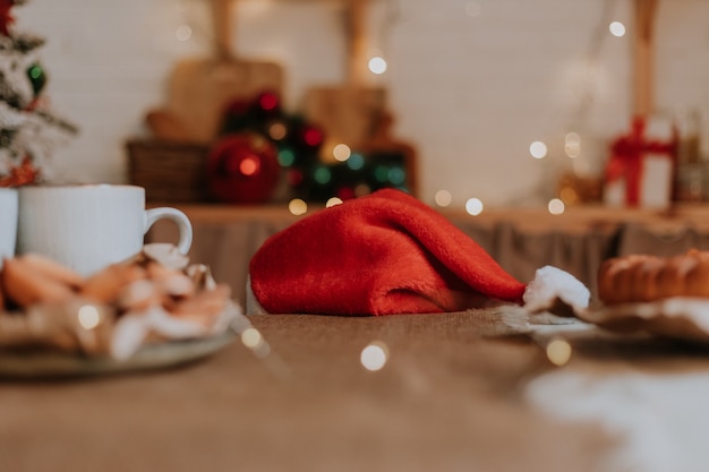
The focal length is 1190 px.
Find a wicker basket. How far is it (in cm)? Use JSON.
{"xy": [169, 170], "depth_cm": 206.1}
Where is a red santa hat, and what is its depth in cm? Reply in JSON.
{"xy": [387, 264], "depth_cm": 114.4}
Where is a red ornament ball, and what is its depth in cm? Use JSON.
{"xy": [242, 169], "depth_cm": 201.5}
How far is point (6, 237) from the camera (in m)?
1.037
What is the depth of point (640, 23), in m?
2.274
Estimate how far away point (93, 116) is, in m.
2.245
